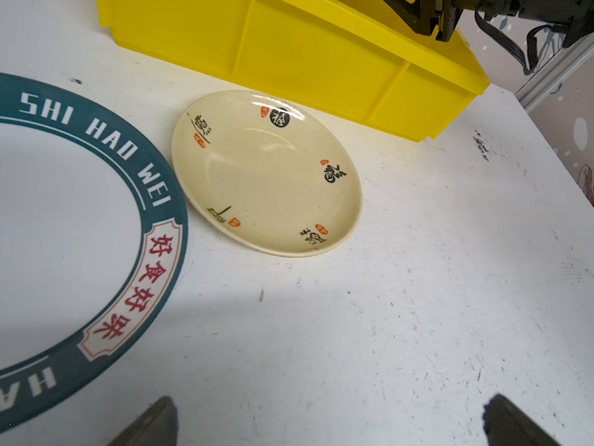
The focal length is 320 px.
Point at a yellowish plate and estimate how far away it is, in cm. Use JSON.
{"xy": [266, 173], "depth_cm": 25.9}
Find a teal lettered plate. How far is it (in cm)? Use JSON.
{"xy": [28, 248], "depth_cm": 15.8}
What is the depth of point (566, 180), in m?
0.606
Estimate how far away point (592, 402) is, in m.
0.309
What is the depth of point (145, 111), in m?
0.236
